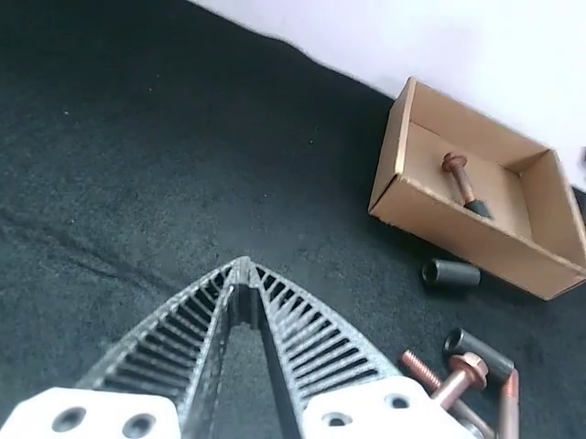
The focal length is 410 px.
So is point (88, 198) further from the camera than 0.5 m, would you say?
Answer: nope
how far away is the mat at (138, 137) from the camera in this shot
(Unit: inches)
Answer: approx. 14.1 in
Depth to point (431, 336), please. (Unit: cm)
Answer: approx. 30.3 cm
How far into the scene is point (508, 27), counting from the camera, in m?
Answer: approx. 0.494 m
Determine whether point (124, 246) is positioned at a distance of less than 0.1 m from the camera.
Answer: nope
